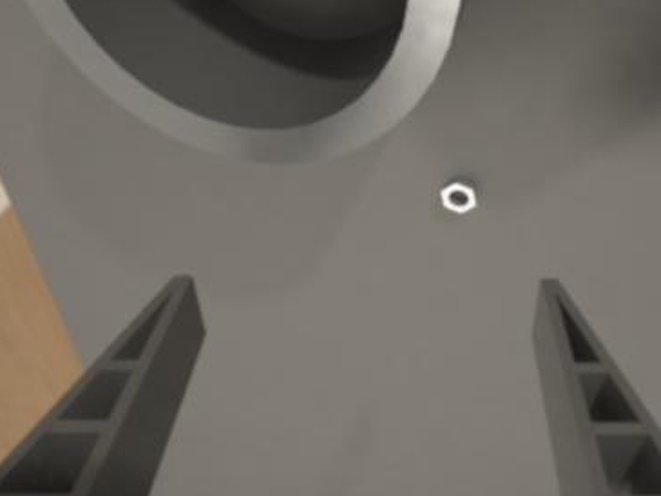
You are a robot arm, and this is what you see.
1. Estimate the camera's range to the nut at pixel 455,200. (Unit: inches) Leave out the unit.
8.1
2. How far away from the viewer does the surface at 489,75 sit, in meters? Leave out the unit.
0.175
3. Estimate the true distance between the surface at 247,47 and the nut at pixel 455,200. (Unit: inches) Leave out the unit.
3.0
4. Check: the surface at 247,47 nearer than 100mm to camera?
no
